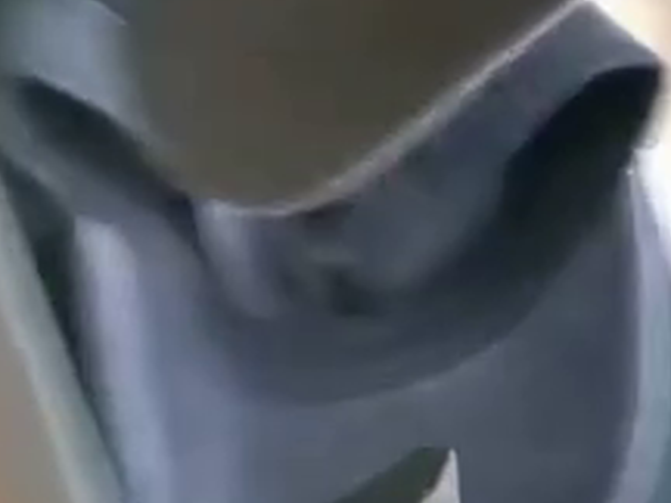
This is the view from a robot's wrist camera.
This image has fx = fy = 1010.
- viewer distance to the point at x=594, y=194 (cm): 29
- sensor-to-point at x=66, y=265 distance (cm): 24
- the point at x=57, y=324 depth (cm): 24
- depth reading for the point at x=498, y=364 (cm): 31
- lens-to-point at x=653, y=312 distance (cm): 30
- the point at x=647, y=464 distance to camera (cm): 30
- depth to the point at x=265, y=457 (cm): 29
